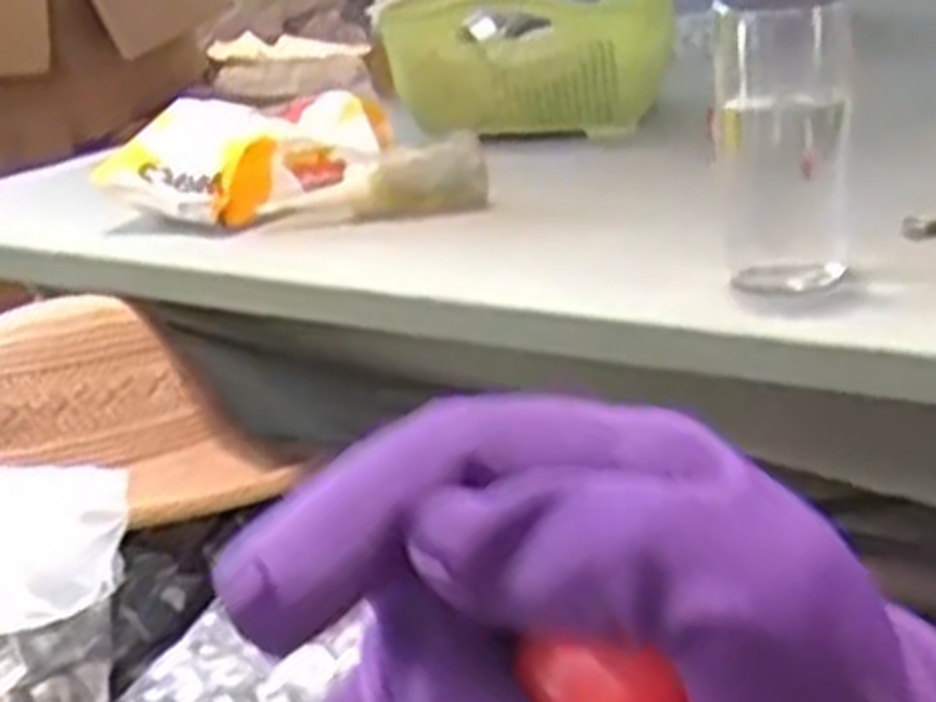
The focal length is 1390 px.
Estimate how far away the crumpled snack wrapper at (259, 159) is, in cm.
98.2
